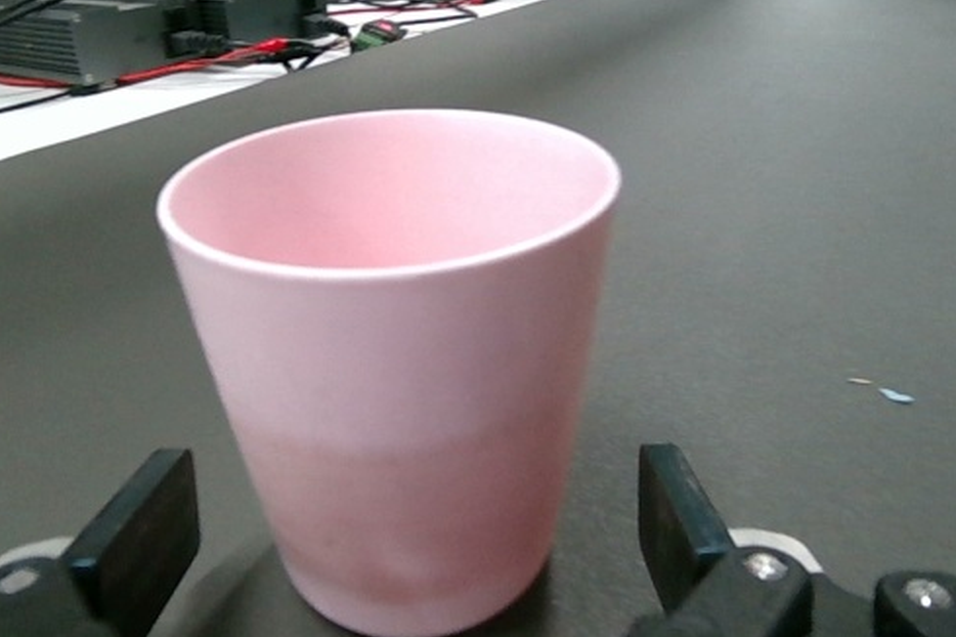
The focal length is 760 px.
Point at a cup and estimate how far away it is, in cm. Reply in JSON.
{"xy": [382, 419], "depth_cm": 10.8}
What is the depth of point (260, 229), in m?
0.14
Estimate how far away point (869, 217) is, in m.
0.31
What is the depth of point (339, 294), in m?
0.10
